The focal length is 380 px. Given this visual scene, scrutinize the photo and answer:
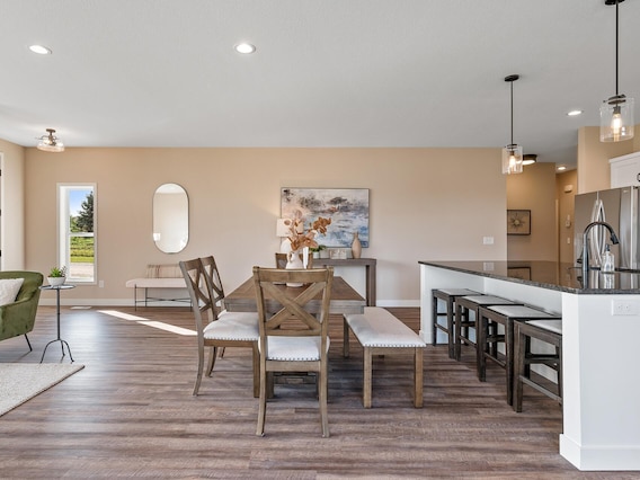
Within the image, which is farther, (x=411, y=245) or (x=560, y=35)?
(x=411, y=245)

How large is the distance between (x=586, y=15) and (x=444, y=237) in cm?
410

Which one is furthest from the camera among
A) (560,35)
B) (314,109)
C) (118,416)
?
(314,109)

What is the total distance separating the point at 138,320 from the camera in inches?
200

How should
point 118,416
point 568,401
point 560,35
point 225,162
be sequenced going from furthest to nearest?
point 225,162
point 560,35
point 118,416
point 568,401

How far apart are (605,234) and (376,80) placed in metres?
3.16

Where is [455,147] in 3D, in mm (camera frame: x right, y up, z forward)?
(2214, 1521, 6327)

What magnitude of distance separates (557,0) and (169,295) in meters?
5.93

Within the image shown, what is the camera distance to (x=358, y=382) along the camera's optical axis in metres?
2.96

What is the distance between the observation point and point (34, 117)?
15.0 ft

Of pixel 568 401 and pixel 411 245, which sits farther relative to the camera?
pixel 411 245

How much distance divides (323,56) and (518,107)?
2.58 m

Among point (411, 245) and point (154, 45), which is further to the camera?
point (411, 245)

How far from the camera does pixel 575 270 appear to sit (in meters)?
2.80

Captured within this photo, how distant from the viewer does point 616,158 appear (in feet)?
16.5

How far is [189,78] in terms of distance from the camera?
3521 millimetres

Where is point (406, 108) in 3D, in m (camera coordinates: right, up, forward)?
(0.98, 1.51, 4.42)

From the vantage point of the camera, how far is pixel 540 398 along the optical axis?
2.72 m

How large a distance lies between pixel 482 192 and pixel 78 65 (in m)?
5.78

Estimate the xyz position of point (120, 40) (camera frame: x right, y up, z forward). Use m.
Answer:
(-1.50, 1.50, 2.80)

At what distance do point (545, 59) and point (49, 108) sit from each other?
5085 millimetres

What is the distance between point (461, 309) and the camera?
3502 mm

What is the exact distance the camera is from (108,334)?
4336mm
